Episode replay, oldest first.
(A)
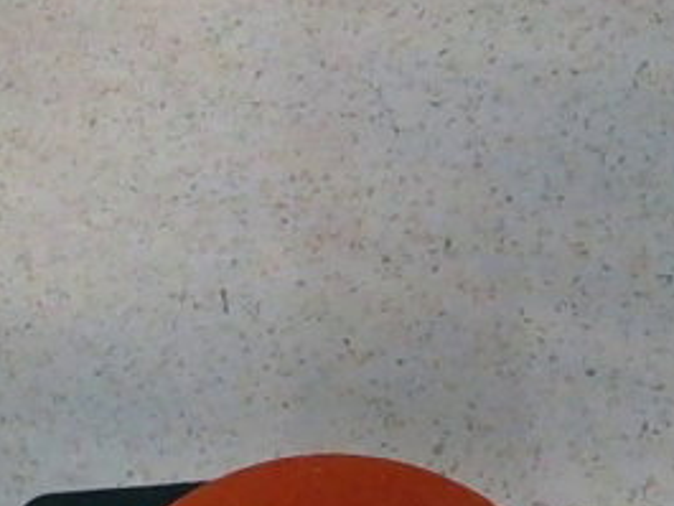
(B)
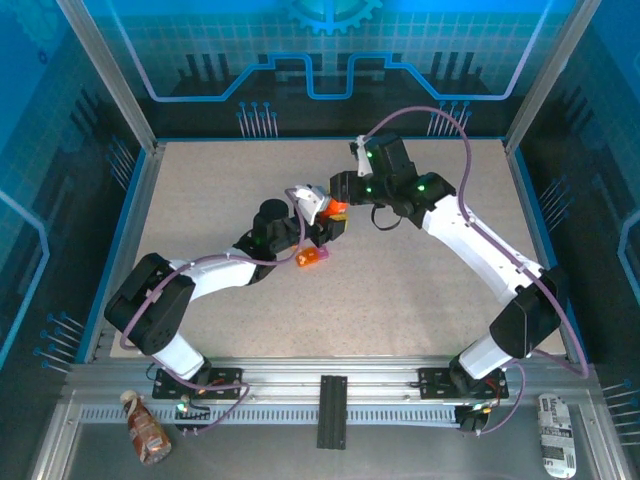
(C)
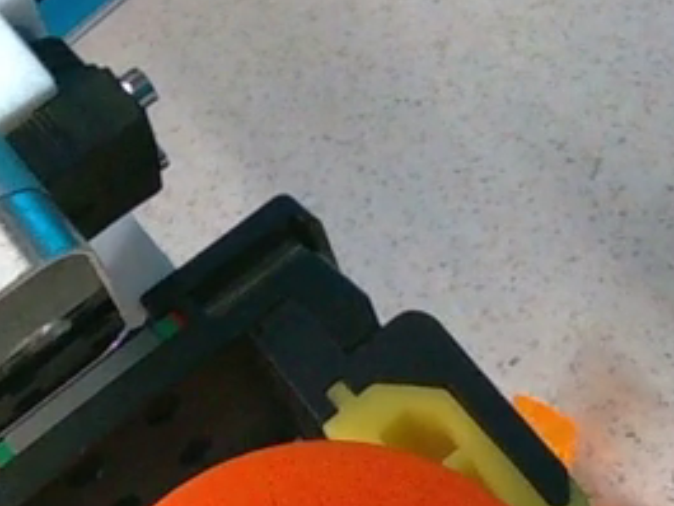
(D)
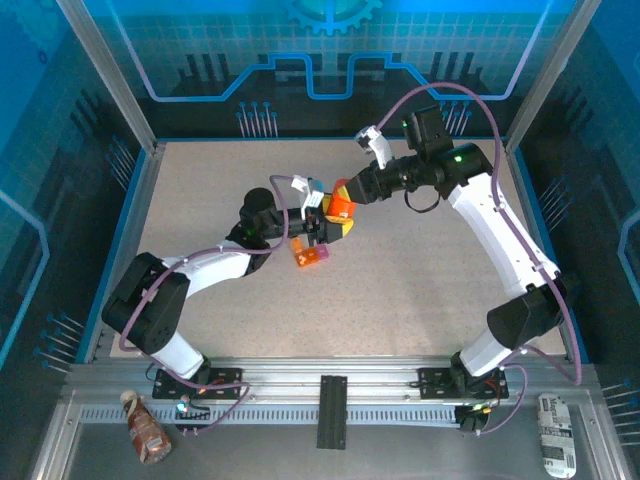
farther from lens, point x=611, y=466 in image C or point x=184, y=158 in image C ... point x=184, y=158 in image C
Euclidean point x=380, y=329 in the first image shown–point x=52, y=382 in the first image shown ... 16.4 centimeters
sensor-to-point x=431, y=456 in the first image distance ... 37.3 centimeters
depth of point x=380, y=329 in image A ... 40.3 centimeters
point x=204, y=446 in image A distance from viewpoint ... 41.5 centimeters
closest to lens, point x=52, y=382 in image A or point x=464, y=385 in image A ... point x=464, y=385 in image A
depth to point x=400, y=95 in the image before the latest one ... 55.0 centimeters
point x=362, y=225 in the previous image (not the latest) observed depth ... 52.0 centimeters
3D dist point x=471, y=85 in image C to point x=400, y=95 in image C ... 4.1 centimeters
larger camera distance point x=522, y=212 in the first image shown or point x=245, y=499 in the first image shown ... point x=522, y=212 in the first image shown
